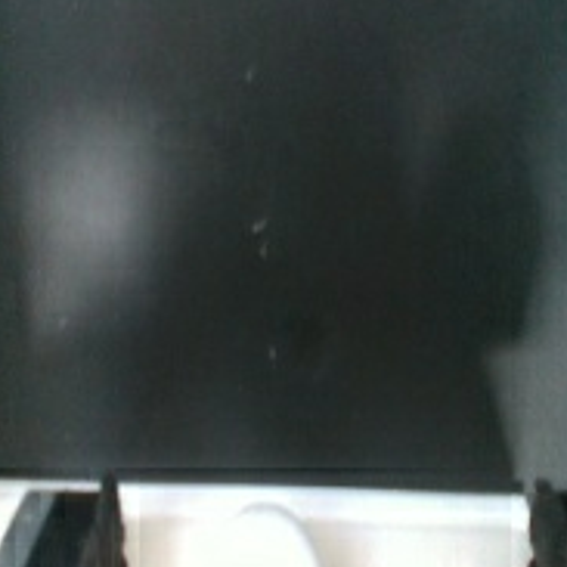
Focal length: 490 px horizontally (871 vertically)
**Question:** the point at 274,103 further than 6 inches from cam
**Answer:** no

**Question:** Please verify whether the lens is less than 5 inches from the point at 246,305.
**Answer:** yes

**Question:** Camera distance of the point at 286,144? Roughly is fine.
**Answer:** Looks like 3 inches.

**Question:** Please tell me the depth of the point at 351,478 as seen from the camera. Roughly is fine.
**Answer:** The point at 351,478 sits about 4 inches away.

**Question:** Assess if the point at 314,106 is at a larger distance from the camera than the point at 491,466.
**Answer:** no

